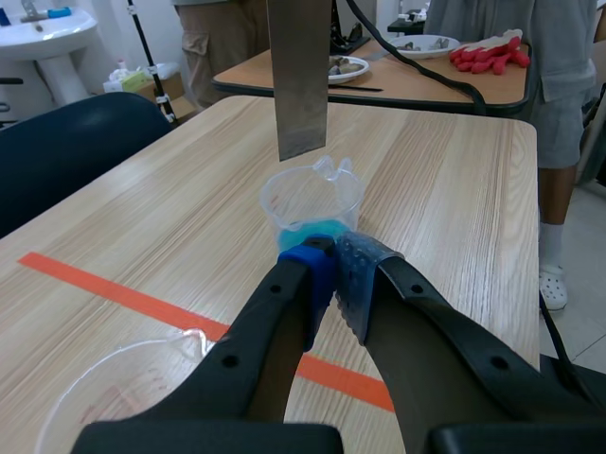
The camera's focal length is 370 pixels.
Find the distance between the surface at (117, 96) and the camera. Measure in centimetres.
67.3
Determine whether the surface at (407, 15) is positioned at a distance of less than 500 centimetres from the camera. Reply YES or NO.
YES
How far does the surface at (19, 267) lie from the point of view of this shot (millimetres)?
426
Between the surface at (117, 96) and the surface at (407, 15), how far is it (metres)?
2.216
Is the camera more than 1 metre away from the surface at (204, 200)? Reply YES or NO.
NO
